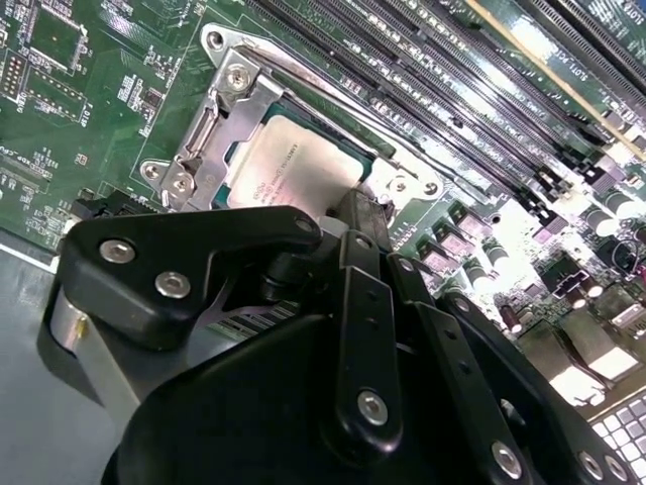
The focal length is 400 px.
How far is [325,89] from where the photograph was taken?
0.453 feet

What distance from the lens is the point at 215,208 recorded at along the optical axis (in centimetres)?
15.9

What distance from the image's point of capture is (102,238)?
7.6cm

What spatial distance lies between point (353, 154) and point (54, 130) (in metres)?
0.114

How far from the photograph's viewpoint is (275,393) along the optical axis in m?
0.069

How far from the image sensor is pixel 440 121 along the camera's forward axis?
143 mm

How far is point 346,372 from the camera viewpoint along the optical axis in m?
0.070

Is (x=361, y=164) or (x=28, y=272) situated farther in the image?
(x=28, y=272)

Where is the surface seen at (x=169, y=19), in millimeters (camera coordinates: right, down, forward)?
(-50, -72, 130)

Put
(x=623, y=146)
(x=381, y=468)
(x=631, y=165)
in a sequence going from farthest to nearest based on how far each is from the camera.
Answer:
(x=631, y=165), (x=623, y=146), (x=381, y=468)

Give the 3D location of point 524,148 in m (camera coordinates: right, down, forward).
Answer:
(0.075, -0.034, 0.147)

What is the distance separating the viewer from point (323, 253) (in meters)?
0.119

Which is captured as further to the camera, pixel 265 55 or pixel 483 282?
pixel 483 282

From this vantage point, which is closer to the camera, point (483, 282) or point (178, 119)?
point (178, 119)

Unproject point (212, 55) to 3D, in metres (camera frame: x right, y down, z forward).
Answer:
(-0.037, -0.062, 0.134)

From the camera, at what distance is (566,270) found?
170mm

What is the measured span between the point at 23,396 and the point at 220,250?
16.4cm

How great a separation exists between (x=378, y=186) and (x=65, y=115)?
120mm

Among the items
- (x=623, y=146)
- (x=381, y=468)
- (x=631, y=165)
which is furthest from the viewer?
(x=631, y=165)

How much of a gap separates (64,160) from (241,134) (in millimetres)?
75

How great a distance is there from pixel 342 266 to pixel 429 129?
69 mm

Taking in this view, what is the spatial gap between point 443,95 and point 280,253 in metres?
0.081

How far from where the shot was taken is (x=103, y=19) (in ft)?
0.428
